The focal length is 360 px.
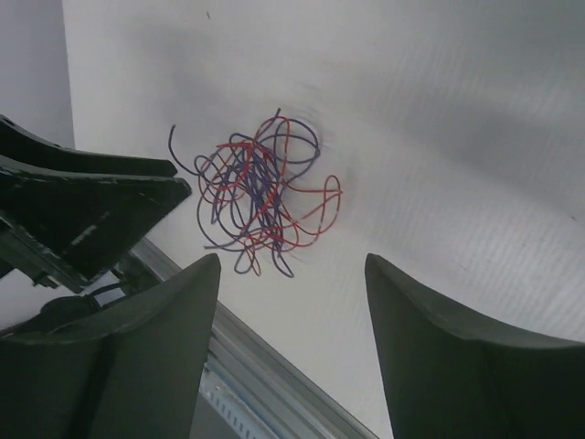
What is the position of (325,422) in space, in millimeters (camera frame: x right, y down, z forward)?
(30, 183, 327)

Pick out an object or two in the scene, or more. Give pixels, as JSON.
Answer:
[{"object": "cables", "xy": [260, 197]}]

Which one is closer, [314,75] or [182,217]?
[314,75]

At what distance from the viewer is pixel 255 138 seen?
0.281 metres

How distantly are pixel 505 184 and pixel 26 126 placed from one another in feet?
2.094

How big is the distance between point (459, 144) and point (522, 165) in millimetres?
33

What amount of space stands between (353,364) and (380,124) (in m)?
0.187

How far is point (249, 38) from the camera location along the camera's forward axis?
270 mm

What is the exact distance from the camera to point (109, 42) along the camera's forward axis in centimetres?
40.2

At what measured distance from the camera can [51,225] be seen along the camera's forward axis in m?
0.190

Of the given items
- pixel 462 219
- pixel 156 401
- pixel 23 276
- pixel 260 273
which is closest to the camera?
pixel 156 401

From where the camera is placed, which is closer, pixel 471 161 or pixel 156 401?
pixel 156 401

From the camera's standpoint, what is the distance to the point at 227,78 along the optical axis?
0.296 m

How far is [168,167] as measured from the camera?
0.277 m

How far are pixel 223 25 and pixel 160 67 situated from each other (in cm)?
10.1

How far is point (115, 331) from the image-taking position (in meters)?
0.068

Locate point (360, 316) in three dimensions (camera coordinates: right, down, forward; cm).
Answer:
(5.1, 7.0, 26.9)

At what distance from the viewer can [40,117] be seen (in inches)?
21.53
